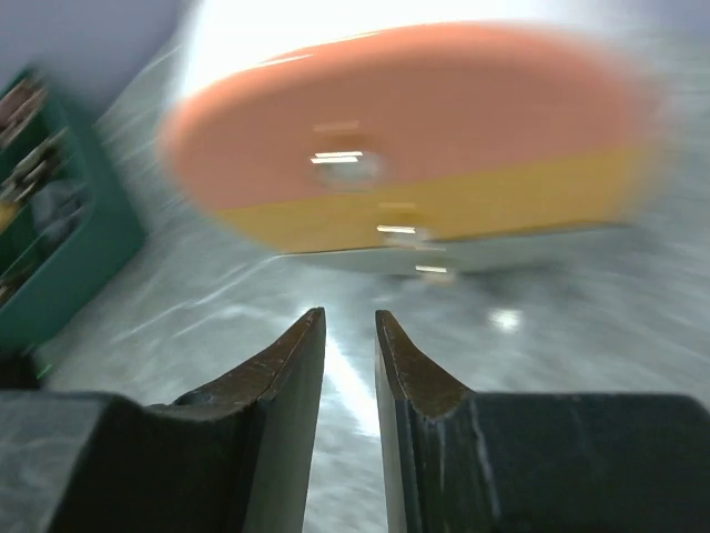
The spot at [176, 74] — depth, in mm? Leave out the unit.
571
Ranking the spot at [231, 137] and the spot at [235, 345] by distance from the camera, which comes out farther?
spot at [235, 345]
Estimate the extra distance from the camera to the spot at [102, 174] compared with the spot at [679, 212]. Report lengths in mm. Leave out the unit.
207
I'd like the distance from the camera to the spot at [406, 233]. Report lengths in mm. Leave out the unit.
247
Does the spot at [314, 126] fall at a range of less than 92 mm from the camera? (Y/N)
N
